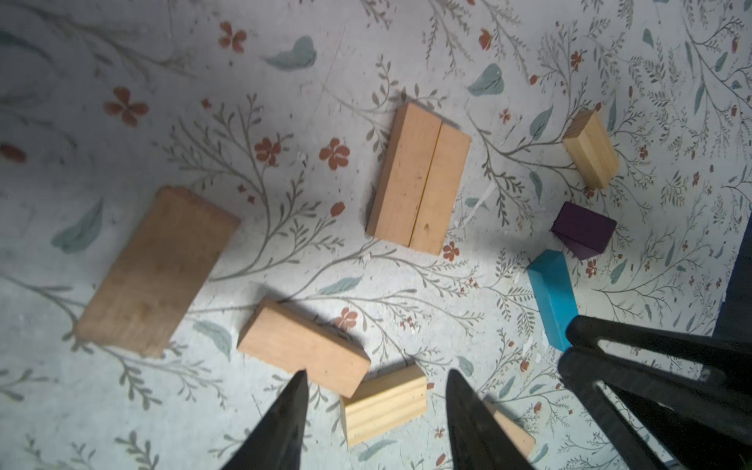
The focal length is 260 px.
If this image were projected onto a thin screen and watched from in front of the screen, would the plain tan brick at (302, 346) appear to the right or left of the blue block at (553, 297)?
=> Left.
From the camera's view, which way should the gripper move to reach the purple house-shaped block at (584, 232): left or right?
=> Right.
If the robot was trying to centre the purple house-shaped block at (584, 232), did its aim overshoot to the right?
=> No.
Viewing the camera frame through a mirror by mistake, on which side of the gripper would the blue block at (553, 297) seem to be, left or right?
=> Left.
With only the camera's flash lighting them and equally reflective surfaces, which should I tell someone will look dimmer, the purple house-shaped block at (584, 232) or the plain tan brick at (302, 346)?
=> The purple house-shaped block.
